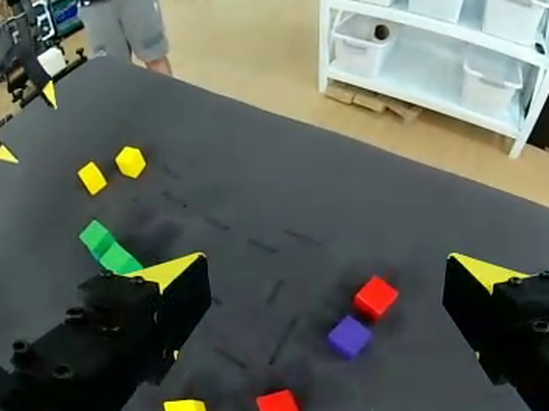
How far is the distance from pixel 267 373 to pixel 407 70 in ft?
5.377

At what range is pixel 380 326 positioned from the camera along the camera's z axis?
30.7 centimetres

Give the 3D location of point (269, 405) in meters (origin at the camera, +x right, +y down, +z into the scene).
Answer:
(-0.014, 0.176, 0.249)

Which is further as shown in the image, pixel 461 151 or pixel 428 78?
pixel 428 78

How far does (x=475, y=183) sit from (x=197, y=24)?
8.851ft

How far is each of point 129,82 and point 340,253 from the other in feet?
1.876

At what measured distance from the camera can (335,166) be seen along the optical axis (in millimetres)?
443

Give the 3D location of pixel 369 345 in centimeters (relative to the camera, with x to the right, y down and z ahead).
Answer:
(8.7, 14.3, 29.8)

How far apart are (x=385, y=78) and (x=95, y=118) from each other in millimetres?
1376

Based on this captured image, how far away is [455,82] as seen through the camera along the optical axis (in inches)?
55.59

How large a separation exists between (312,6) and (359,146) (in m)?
2.631

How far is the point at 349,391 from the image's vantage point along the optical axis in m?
0.273

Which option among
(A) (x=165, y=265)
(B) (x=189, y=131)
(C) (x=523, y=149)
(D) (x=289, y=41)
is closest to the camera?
(A) (x=165, y=265)

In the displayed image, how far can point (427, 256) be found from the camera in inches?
13.55

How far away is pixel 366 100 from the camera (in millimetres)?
1574

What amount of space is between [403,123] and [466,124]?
347 mm

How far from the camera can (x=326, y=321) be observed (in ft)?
1.048

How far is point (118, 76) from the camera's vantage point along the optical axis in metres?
0.657

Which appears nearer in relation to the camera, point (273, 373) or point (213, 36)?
point (273, 373)

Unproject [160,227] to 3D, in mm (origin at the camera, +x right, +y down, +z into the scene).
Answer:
(-148, 32, 409)

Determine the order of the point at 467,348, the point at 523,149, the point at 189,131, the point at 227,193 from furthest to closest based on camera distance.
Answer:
the point at 523,149, the point at 189,131, the point at 227,193, the point at 467,348

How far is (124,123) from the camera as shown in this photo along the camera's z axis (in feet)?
1.801

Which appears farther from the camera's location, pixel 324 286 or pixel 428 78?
pixel 428 78
